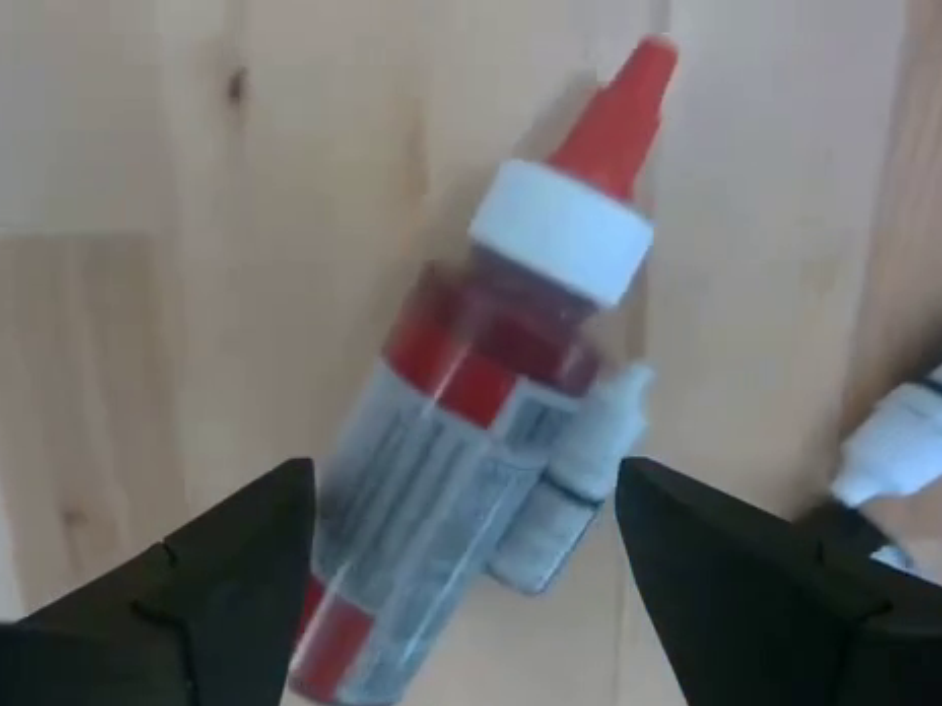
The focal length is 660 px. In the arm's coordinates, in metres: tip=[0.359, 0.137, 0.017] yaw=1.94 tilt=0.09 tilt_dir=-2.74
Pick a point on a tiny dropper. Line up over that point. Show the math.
Tiny dropper: at (575, 487)
Where the gripper would land: (468, 481)
Error right in the image: about 0.022 m
Error up in the image: about -0.007 m
Image right, in the arm's axes = (cos(yaw), sin(yaw)) = (cos(1.94), sin(1.94)) = (-0.361, 0.933)
Image up, in the arm's axes = (-sin(yaw), cos(yaw)) = (-0.933, -0.361)
Move = error right * image right + error up * image up = 0.022 * (-0.361, 0.933) + (-0.007) * (-0.933, -0.361) = (-0.001, 0.023) m
Goal = tip + move = (0.359, 0.137) + (-0.001, 0.023) = (0.358, 0.160) m
Length of the move = sqrt((-0.001)^2 + 0.023^2) = 0.023 m
Lined up to begin with (within 0.02 m)? 0.023 >= 0.02, so no
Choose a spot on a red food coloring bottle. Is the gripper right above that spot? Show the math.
Red food coloring bottle: at (453, 435)
Where the gripper would land: (468, 481)
Error right in the image: about -0.002 m
Error up in the image: about 0.008 m
Image right, in the arm's axes = (cos(yaw), sin(yaw)) = (cos(1.94), sin(1.94)) = (-0.361, 0.933)
Image up, in the arm's axes = (-sin(yaw), cos(yaw)) = (-0.933, -0.361)
Move = error right * image right + error up * image up = -0.002 * (-0.361, 0.933) + 0.008 * (-0.933, -0.361) = (-0.007, -0.005) m
Goal = tip + move = (0.359, 0.137) + (-0.007, -0.005) = (0.352, 0.132) m
Length of the move = sqrt((-0.007)^2 + (-0.005)^2) = 0.009 m
Lined up (within 0.02 m)? 0.009 < 0.02, so yes
